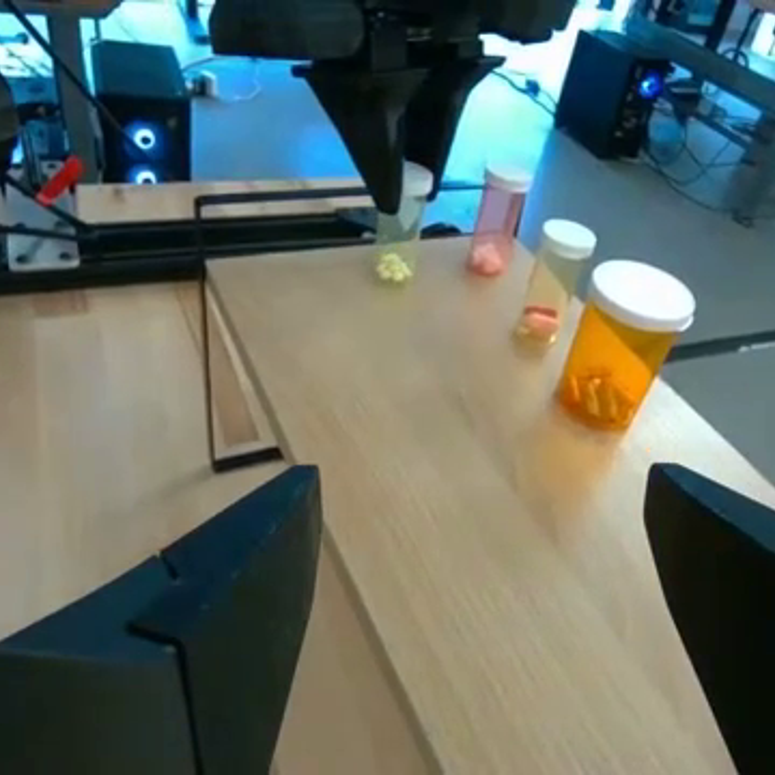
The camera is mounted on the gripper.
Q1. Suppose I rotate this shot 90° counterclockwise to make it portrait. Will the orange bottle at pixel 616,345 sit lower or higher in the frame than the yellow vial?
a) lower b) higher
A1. b

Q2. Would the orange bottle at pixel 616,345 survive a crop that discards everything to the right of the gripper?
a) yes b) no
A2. b

